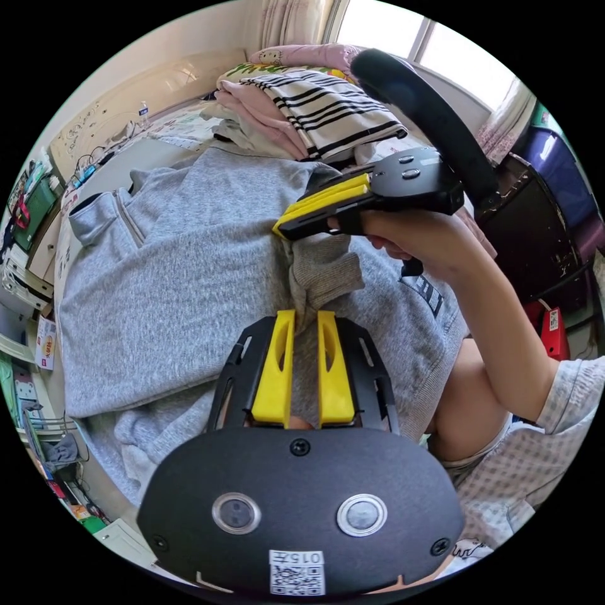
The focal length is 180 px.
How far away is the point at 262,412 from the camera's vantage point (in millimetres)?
62

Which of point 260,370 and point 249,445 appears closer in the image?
point 249,445

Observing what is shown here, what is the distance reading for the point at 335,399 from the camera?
0.067 meters

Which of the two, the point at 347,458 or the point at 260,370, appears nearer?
the point at 347,458

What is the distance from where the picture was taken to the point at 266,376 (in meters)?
0.076

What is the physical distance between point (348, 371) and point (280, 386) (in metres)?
0.032

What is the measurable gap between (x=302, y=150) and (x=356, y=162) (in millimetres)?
147

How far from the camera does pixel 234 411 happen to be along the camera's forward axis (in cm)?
6.0

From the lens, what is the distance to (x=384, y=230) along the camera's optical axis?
9.6cm

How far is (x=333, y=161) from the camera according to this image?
304mm

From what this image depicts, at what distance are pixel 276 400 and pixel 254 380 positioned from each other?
0.046 feet

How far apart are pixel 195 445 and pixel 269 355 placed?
54mm

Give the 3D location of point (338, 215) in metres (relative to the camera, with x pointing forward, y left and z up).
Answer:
(0.102, -0.021, 0.059)

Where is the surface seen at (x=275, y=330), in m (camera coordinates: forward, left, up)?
(0.103, 0.018, -0.013)

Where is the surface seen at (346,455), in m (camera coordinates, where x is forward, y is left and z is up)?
(0.042, -0.012, -0.045)

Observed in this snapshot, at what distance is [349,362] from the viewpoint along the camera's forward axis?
83 millimetres

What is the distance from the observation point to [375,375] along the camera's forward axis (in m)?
0.076

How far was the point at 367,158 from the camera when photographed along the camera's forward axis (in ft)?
1.052

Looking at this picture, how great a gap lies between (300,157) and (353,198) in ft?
0.964

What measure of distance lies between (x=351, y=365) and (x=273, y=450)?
0.052 meters
